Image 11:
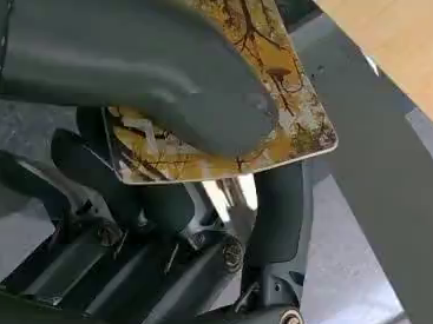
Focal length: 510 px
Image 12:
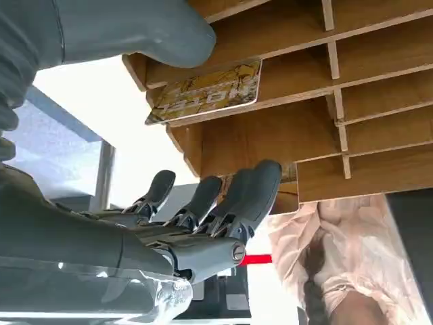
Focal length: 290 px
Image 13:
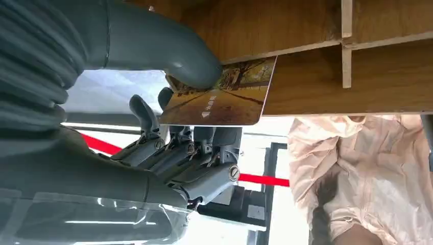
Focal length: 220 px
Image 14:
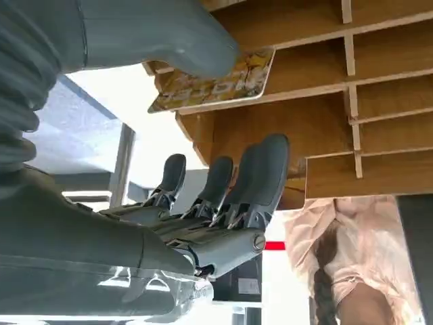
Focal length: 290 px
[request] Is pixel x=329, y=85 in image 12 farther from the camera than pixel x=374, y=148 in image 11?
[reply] No.
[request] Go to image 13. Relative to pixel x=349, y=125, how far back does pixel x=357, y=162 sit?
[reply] 10.5 cm.
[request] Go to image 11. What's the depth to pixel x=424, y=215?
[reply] 95.8 cm.
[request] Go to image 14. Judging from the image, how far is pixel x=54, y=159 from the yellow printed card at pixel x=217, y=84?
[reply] 288.6 cm.
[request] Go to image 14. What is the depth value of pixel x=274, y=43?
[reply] 13.9 cm.
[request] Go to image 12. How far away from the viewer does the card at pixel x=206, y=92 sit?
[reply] 14.2 cm.
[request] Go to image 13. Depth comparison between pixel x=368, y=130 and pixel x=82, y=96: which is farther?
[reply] Pixel x=82, y=96.
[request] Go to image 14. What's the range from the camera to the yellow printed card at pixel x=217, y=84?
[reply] 13.3 cm.
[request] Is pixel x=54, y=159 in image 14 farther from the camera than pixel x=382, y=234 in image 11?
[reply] Yes.
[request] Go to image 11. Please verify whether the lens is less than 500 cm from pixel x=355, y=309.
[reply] Yes.
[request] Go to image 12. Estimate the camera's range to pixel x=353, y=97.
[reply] 17.3 cm.
